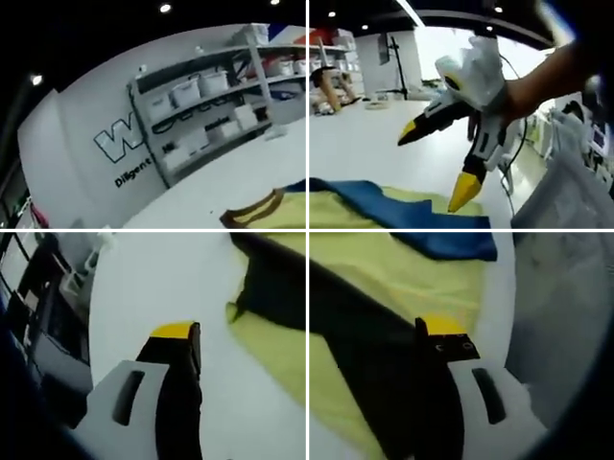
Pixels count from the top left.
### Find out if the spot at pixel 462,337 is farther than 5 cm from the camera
Yes

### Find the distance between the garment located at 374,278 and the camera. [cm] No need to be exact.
22

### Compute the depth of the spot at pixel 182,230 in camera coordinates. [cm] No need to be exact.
43

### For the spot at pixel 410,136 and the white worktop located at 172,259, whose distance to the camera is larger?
white worktop located at 172,259

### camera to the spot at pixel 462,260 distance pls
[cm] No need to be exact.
20

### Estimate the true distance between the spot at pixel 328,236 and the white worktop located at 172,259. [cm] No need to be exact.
31

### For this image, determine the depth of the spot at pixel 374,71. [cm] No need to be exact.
359

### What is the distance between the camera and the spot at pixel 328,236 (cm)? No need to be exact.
29

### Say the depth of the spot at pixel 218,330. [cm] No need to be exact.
21

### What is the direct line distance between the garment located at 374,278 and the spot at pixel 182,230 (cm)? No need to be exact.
44

